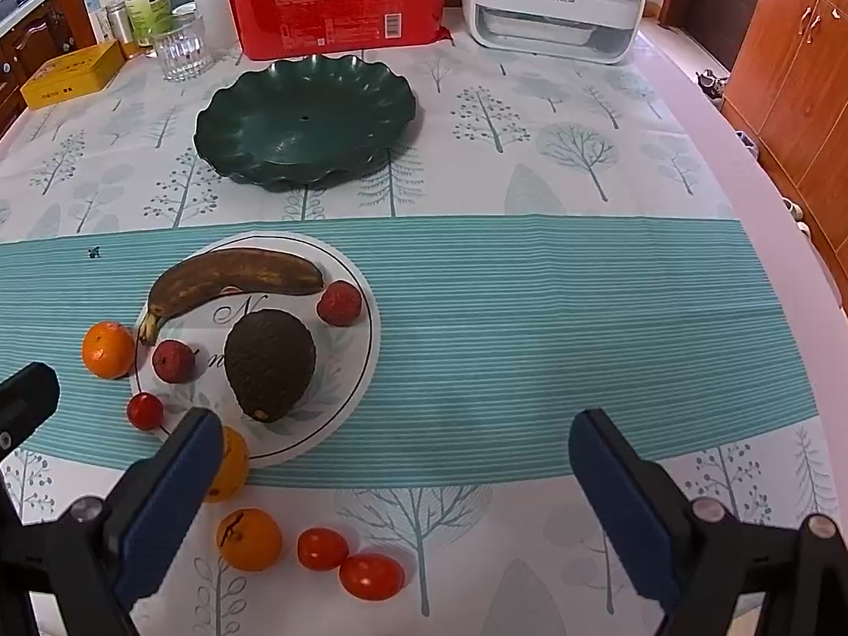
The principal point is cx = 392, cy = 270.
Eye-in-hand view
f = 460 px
- Please state where the dark avocado is relative to the camera as three numbers (x, y, z) in mm, using axes x right, y up, z backward.
= (-76, -50, -270)
